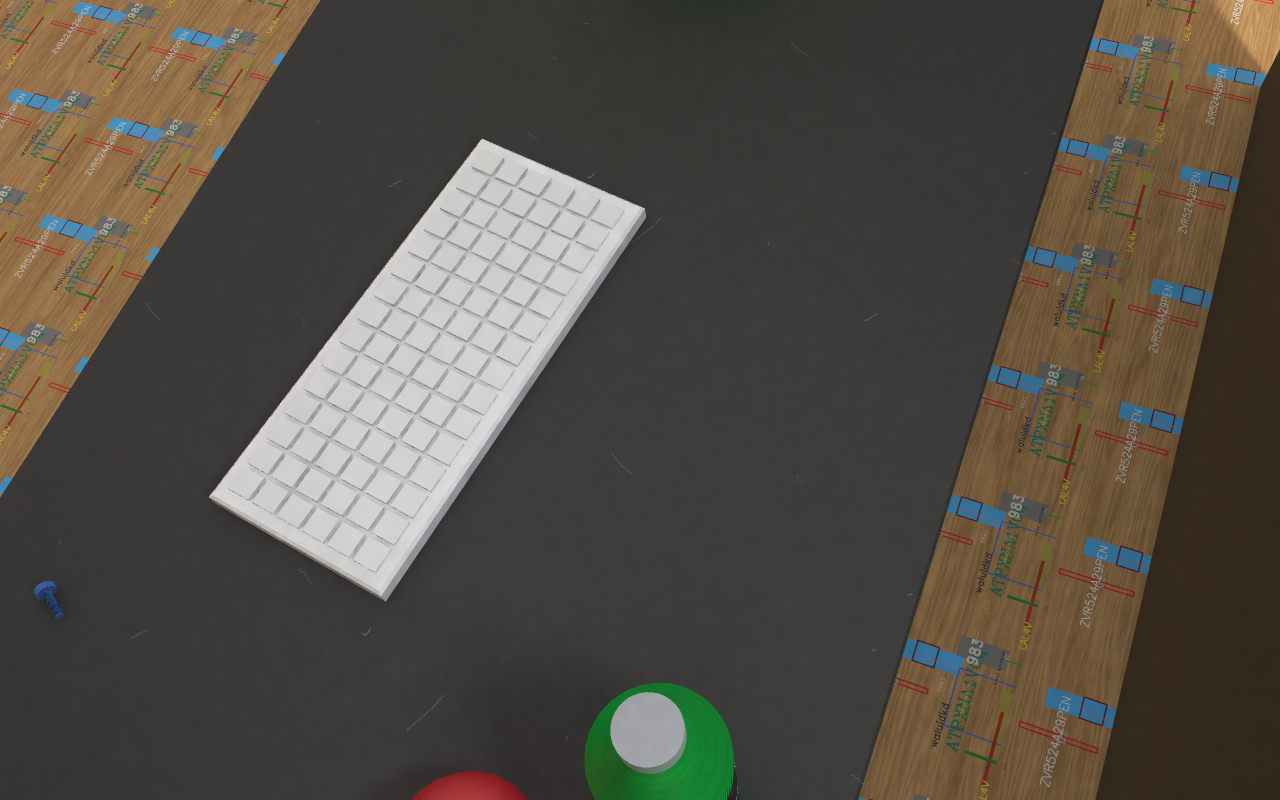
What depth does the camera see the bottle @ (660,748) at? Answer in centimeters. Just the number.

50.4

please estimate depth for the point at (875,424)
Answer in centimeters. Just the number.

75.8

Based on this photo, what's the distance between the bottle @ (660,748) and the keyboard @ (429,367)? Answer in centimeters. Just the number.

35.1

Quick sanity check: the point at (470,285) more than 40 centimetres out from the camera? Write 1 for yes and 0 for no.

1

Less than 100 centimetres from the camera: is that where the keyboard @ (429,367) is? Write 1 for yes and 0 for no.

1

How far does the camera sit from the bolt @ (47,594)? Answer in centimeters. Just the number.

74.9

From the camera, how far is the point at (546,304)? Answer in centimeters. Just the number.

79.8

Give me the direct distance from the point at (470,285) to the bolt @ (47,594). Answer in centimeters. Just the number.

31.3

